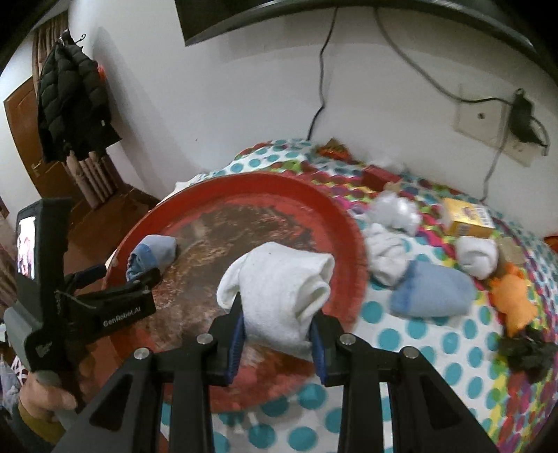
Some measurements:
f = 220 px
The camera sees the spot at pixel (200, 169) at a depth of 0.79m.
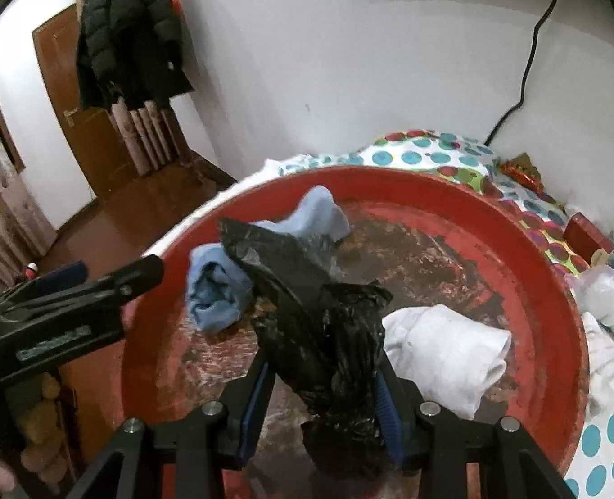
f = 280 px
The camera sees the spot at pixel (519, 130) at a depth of 0.26m.
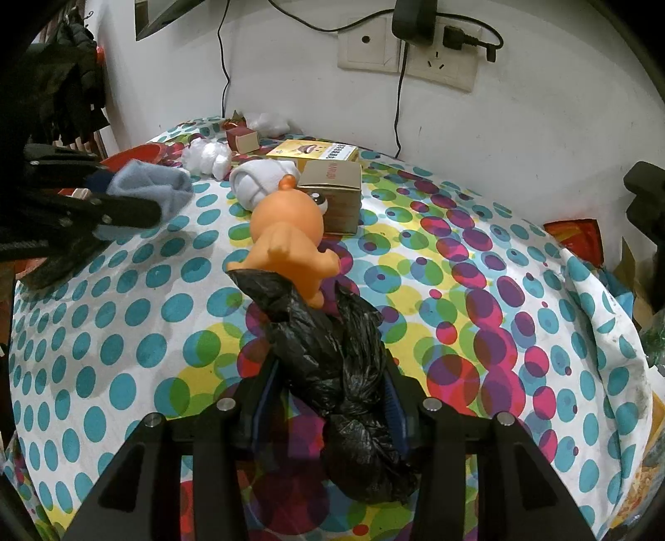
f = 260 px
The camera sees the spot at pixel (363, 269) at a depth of 0.17m.
